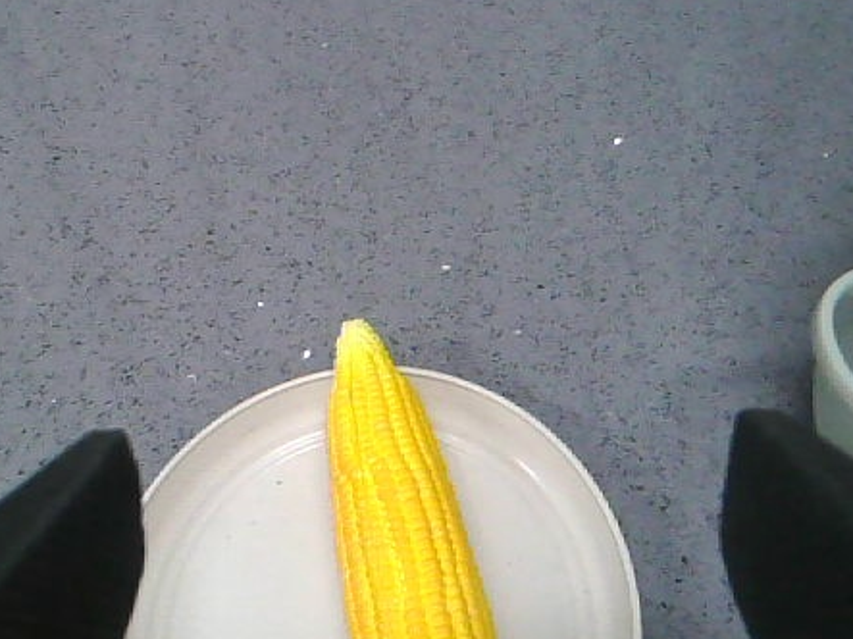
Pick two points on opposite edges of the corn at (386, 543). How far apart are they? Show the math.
True span ~ 4.5 cm
Edges: (340, 554), (462, 526)
Span in pixels = sqrt((462 - 340)**2 + (554 - 526)**2) = 125 px
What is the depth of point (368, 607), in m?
0.328
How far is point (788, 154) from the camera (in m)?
0.536
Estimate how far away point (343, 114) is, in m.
0.556
